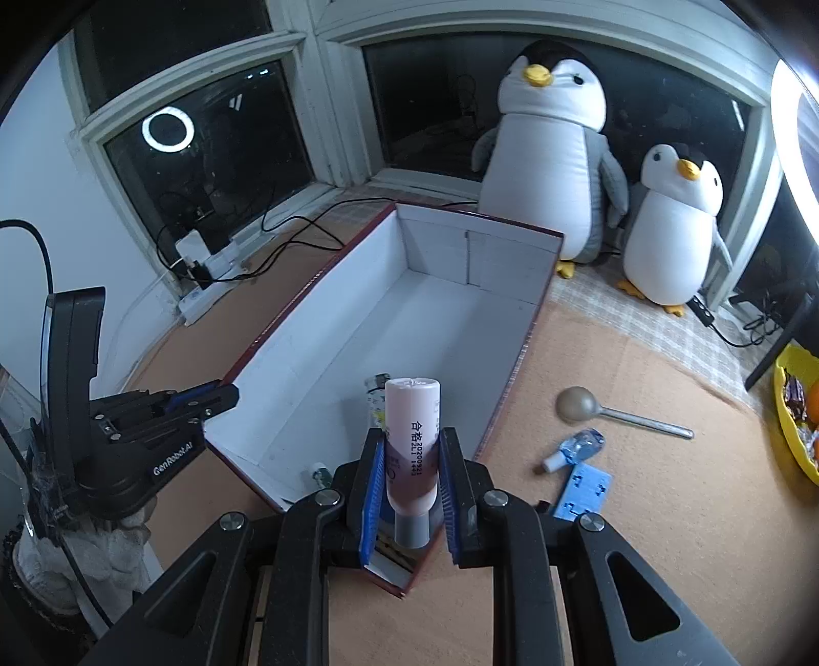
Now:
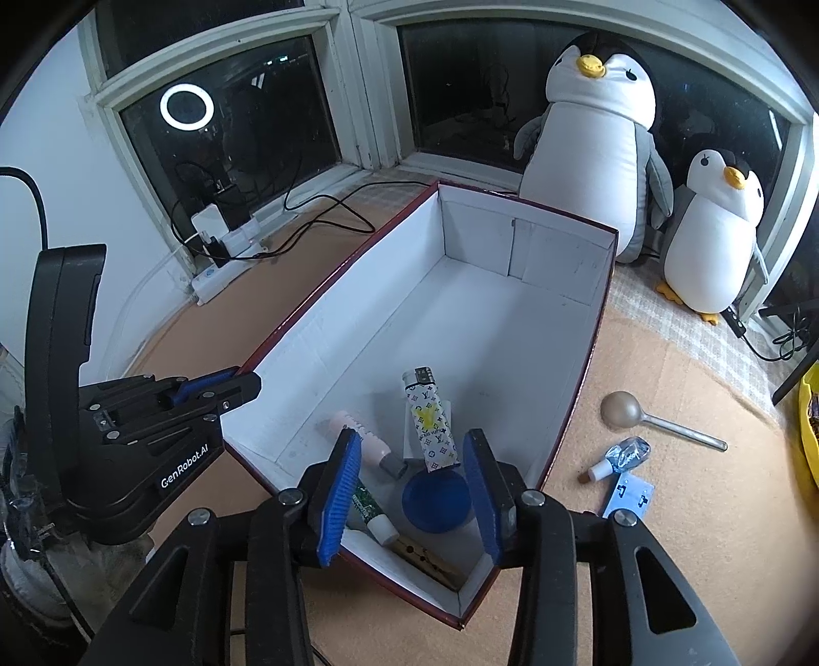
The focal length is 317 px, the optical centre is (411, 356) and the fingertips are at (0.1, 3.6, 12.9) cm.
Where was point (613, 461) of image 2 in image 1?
[567, 453]
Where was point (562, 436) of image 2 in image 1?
[491, 427]
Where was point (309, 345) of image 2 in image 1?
[281, 359]
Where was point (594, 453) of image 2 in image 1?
[549, 445]
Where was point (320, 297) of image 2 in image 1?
[289, 315]
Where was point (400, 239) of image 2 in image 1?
[362, 256]
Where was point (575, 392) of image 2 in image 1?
[505, 386]
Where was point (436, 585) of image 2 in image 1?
[399, 569]
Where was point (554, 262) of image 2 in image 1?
[507, 268]
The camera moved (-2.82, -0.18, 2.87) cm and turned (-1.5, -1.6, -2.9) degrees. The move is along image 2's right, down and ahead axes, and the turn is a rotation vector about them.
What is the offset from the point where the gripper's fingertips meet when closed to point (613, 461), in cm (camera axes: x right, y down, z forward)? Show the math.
In image 1: (567, 453)
Lens distortion: too large to triangulate
Estimated depth ≈ 20.5 cm
Right of the camera ≈ 16.2 cm
Down from the camera ≈ 8.4 cm
Offset = (right, down, depth) - fingertips = (16.2, 8.4, 20.5) - (0.1, 3.6, 12.9) = (16.1, 4.8, 7.6) cm
Between the fingers? no
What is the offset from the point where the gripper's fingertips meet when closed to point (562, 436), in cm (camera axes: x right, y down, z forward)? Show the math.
In image 1: (491, 427)
Lens distortion: too large to triangulate
Estimated depth ≈ 13.8 cm
Right of the camera ≈ 7.3 cm
Down from the camera ≈ 3.9 cm
Offset = (right, down, depth) - fingertips = (7.3, 3.9, 13.8) - (0.1, 3.6, 12.9) = (7.2, 0.3, 0.9) cm
Between the fingers? no
